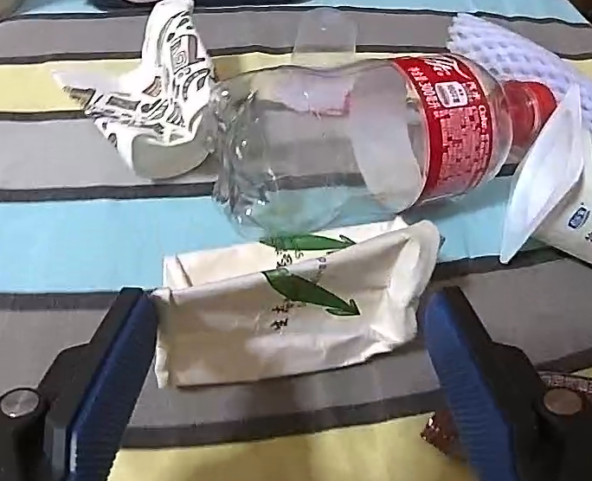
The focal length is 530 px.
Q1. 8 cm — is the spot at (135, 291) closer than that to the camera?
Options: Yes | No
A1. No

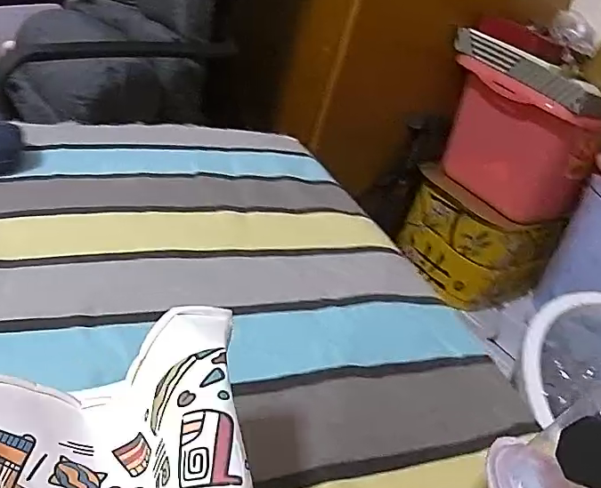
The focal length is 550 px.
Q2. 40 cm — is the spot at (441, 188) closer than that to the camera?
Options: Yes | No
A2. No

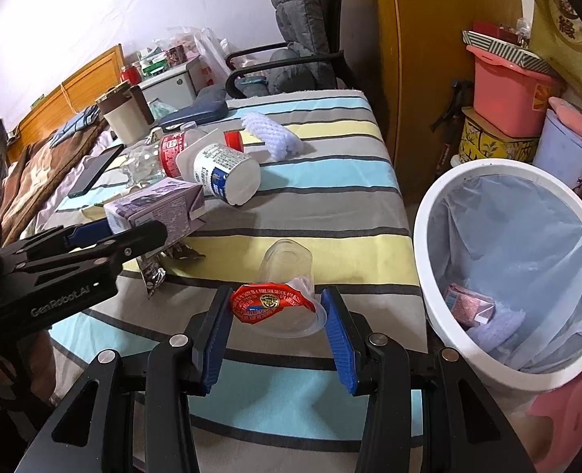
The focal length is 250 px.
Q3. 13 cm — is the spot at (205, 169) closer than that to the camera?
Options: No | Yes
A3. No

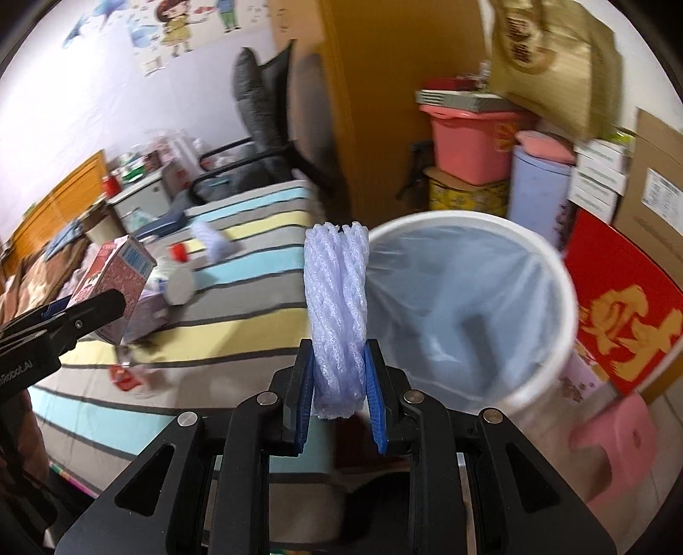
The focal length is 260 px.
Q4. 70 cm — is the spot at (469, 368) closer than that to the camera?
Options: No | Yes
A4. Yes

